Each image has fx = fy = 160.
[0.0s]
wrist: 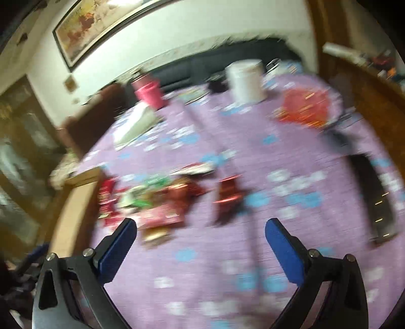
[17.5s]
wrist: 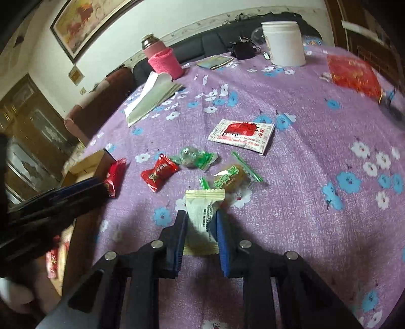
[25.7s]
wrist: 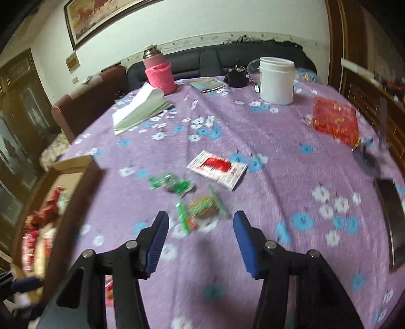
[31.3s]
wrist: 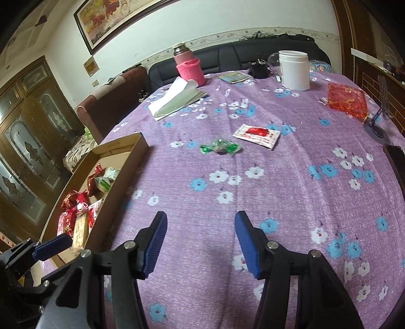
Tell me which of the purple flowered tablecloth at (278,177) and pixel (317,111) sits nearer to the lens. Should be the purple flowered tablecloth at (278,177).
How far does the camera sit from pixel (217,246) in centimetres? About 15 centimeters.
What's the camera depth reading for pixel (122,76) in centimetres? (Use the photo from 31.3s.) Roughly 127 centimeters.
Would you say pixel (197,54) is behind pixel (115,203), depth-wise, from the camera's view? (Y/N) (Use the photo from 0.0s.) Y.
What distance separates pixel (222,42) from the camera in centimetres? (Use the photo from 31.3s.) The depth is 115 centimeters.
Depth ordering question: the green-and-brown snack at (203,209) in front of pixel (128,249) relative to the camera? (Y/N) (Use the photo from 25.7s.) N.
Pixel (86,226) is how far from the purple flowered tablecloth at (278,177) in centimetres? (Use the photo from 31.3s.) Estimated: 32 centimeters.
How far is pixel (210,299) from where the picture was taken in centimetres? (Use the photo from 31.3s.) About 11 centimeters.
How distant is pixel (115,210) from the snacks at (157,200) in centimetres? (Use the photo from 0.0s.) That's roughly 10 centimeters.
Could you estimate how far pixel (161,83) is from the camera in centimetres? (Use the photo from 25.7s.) Looks like 42 centimeters.
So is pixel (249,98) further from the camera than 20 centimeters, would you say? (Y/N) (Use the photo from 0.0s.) Y.
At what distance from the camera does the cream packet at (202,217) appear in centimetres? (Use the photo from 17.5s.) Roughly 11 centimeters from the viewpoint.
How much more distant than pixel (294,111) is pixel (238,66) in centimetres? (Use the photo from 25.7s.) I'd say 10 centimeters.
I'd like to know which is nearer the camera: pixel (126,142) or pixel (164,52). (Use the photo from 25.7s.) That's pixel (126,142).
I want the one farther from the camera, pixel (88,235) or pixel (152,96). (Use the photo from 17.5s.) Pixel (152,96) is further away.
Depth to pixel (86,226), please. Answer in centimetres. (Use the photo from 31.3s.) Approximately 21 centimeters.
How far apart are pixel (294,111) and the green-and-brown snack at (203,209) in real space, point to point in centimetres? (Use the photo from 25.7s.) Close to 29 centimeters.
